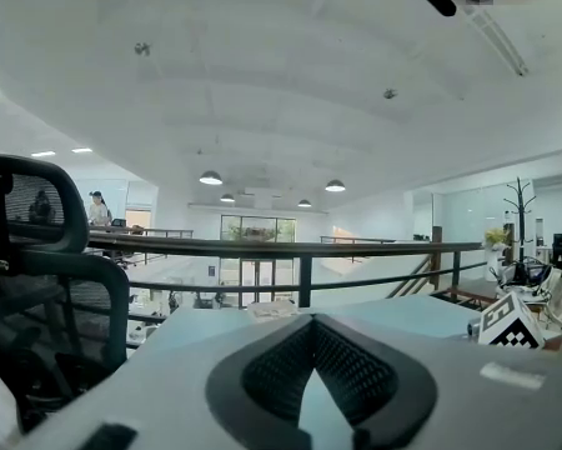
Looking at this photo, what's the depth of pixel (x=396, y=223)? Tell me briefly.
Estimated at 4.11 m.
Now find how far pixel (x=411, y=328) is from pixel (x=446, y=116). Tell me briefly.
4.03 m
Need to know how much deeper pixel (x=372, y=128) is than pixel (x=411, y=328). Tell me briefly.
Roughly 3.31 m farther from the camera.
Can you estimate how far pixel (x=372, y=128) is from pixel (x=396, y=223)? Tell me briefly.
Estimated: 2.43 m.
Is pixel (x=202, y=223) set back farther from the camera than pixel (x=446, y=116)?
Yes.
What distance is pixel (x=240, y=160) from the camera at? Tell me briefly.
6.06 m or so.
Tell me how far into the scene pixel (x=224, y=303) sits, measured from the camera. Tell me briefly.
The depth is 7.80 m.
